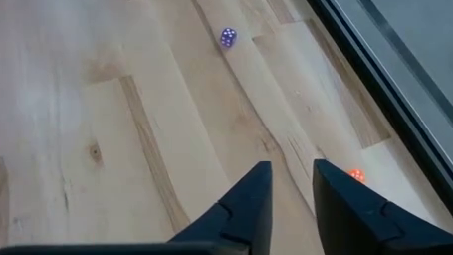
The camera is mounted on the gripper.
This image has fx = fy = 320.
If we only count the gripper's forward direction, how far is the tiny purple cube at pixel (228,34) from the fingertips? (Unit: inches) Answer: 9.9 in.
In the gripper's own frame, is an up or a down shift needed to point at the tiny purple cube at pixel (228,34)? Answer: Up.
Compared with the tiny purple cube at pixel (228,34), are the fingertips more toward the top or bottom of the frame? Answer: Bottom.
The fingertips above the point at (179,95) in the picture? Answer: No.
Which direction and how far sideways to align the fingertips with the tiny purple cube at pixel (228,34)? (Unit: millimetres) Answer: 52 mm left.
